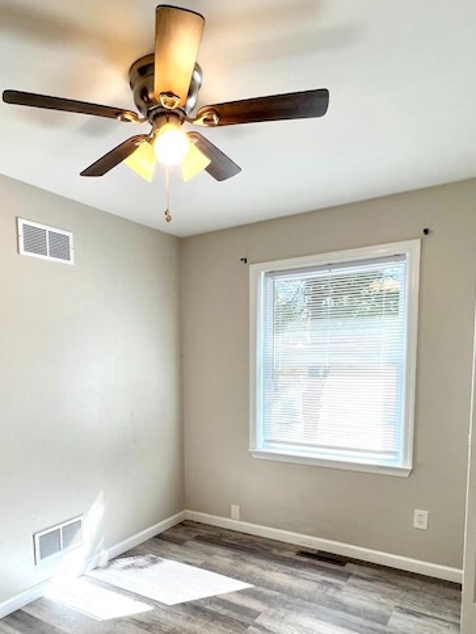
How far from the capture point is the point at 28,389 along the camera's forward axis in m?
2.39

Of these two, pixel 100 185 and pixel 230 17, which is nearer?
pixel 230 17

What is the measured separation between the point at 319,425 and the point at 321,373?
0.40 meters

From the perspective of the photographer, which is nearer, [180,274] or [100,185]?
[100,185]

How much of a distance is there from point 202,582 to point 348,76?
2736mm

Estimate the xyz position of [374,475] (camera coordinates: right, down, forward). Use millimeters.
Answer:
(947, 1151, 2981)

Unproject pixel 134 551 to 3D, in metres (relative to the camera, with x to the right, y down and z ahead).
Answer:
(-0.80, 1.83, 2.92)

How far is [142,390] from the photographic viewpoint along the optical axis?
3.29m

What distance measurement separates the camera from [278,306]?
11.4ft

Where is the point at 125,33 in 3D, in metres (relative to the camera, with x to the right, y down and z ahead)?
(-0.38, -0.87, 1.56)

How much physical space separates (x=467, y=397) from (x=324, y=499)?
117 cm

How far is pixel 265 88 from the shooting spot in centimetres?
192

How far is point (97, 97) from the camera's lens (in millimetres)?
1880

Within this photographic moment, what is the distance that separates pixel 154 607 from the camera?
2.18 meters

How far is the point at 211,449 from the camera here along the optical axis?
358cm

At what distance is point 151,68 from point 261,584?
8.95 feet

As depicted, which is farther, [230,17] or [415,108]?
[415,108]

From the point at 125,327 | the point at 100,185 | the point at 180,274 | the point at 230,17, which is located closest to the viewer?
the point at 230,17

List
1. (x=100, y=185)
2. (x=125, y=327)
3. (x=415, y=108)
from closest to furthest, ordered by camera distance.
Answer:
(x=415, y=108) < (x=100, y=185) < (x=125, y=327)

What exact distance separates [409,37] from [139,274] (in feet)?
7.19

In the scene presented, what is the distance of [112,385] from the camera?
3.01 metres

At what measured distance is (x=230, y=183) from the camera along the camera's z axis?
277 centimetres

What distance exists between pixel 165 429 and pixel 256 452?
800 mm
